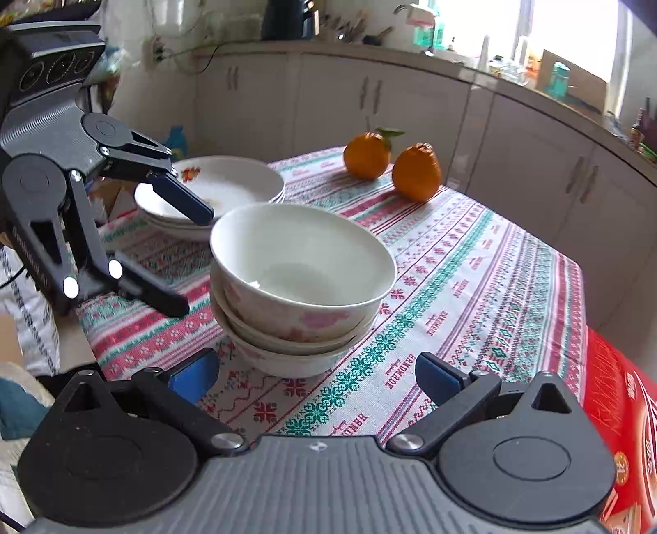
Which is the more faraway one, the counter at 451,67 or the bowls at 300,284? the counter
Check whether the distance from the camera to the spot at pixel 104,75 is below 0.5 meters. no
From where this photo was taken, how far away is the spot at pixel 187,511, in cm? 3.5 centimeters
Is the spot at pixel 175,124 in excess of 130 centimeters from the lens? yes
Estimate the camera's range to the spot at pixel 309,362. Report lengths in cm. 17.1 centimeters
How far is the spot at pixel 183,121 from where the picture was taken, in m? 1.624 meters
